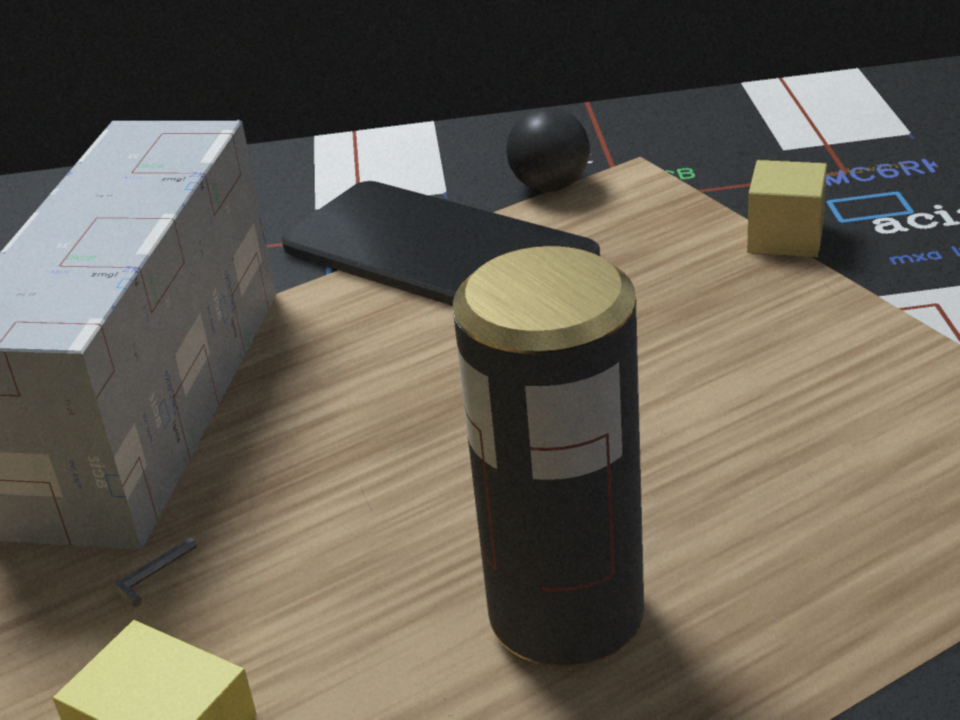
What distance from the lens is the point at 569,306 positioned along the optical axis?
0.397 metres

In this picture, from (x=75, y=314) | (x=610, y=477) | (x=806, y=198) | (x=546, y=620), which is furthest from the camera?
(x=806, y=198)

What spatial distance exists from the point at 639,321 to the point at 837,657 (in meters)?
0.208

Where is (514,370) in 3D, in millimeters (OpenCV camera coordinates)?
(10, 3, 393)

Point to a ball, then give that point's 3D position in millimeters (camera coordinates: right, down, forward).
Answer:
(548,149), at (34, -105, 701)

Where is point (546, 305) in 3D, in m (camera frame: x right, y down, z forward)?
(0.019, -0.015, 0.398)

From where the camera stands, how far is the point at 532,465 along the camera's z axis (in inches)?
16.20

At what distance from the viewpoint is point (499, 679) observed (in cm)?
46.3

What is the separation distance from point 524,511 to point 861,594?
134 millimetres

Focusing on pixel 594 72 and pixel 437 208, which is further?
pixel 594 72

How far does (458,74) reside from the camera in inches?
39.14

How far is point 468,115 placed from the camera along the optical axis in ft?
3.323

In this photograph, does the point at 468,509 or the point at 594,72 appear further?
the point at 594,72

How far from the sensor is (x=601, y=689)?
45.6 centimetres

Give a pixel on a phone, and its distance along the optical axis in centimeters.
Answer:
(414,238), 68.7 centimeters

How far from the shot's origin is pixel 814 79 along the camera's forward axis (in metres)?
0.814

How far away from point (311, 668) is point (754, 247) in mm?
307

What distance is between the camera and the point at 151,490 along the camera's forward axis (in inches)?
21.10

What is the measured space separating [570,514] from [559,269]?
0.073 metres
